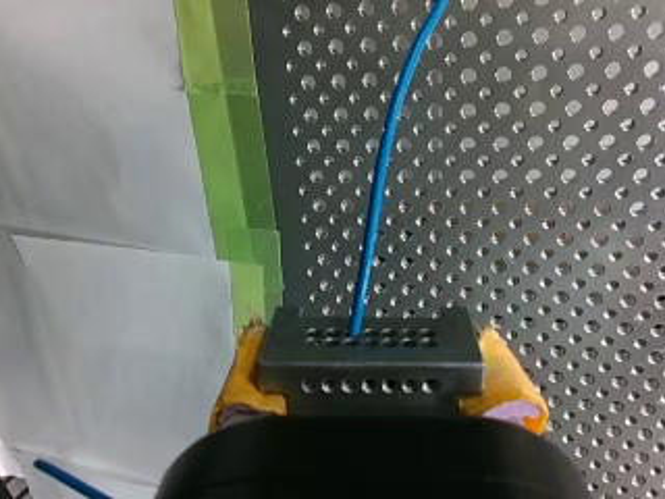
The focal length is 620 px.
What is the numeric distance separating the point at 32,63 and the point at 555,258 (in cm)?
38.3

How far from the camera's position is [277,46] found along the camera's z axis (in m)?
0.396

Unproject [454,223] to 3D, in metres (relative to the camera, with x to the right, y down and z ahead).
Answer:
(0.079, -0.017, 0.404)

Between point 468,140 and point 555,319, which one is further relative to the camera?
point 555,319

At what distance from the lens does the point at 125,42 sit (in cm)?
42.6

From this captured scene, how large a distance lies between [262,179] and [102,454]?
34.6 centimetres

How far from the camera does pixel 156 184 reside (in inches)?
18.05

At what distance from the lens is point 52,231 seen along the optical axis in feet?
1.679

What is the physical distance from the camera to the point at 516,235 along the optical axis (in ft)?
1.297

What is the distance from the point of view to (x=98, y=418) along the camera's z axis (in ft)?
1.927

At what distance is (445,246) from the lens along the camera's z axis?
0.411 metres

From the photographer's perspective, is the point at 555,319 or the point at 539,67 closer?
the point at 539,67

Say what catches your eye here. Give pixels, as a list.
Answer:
- connector [373, 348]

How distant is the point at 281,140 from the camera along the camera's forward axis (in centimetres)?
41.7

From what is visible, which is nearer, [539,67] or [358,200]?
[539,67]

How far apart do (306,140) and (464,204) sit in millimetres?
111

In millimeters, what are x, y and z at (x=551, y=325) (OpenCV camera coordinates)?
(146, 51, 410)

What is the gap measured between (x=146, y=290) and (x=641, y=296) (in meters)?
0.360
